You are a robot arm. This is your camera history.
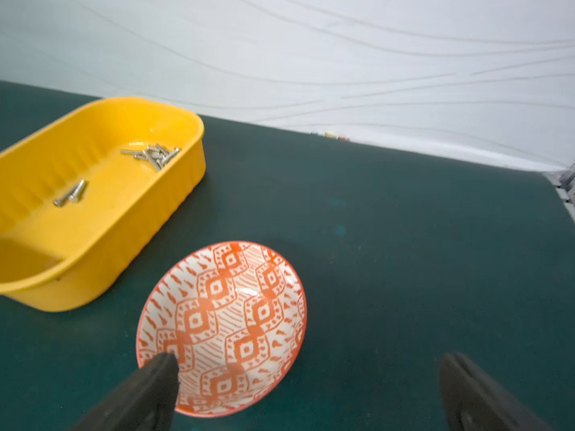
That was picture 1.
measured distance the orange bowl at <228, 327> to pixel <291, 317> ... 6.1 cm
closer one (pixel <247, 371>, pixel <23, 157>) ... pixel <247, 371>
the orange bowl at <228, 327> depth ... 24.0 cm
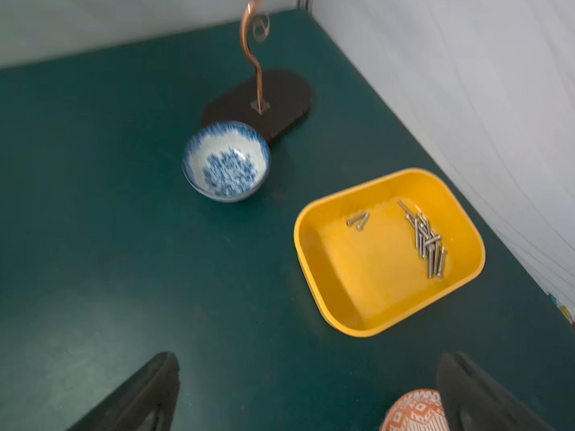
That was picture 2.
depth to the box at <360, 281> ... 39.7 cm
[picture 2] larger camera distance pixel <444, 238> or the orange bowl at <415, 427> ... pixel <444, 238>
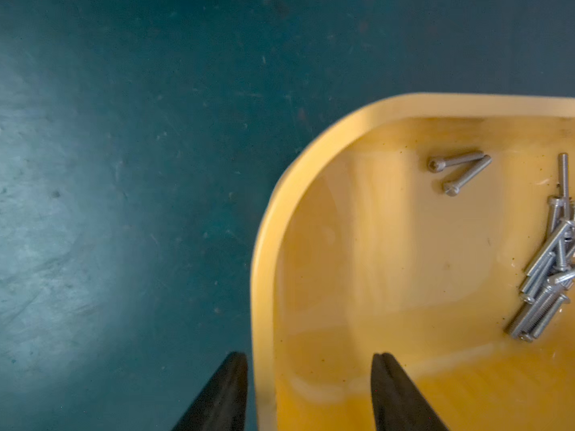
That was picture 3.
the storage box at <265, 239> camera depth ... 6.7 cm
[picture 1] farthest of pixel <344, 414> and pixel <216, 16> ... pixel <216, 16>
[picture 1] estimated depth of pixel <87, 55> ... 49.5 cm
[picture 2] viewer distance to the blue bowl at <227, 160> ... 42.3 cm
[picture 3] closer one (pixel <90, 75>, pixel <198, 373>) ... pixel <90, 75>
